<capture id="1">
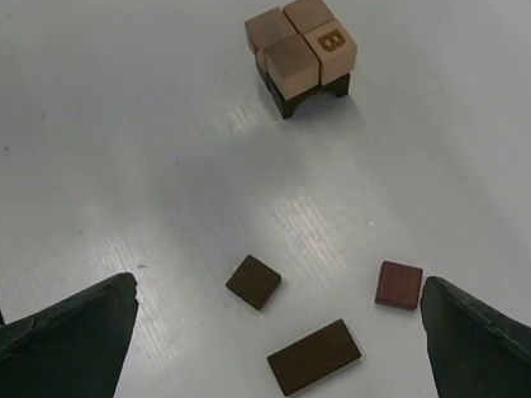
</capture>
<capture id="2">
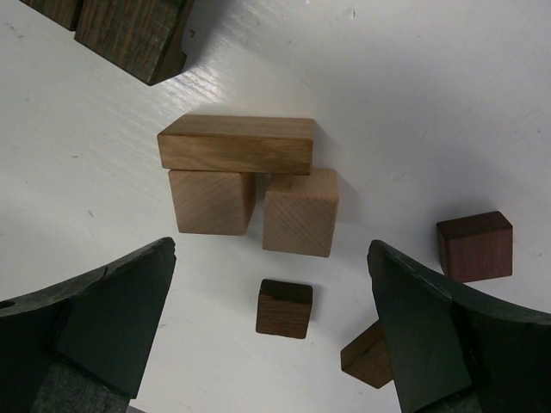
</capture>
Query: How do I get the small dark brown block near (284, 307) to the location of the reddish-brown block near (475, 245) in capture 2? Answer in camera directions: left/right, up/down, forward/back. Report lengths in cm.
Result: 8.8 right, 3.8 up, 3.1 back
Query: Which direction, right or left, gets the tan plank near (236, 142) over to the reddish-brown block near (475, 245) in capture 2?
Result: right
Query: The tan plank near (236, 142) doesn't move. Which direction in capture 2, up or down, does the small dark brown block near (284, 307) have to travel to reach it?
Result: up
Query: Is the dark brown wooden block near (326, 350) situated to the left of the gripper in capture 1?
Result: No
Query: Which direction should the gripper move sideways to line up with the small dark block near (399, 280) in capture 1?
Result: right
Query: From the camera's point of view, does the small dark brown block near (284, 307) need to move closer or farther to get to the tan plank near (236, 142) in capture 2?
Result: closer
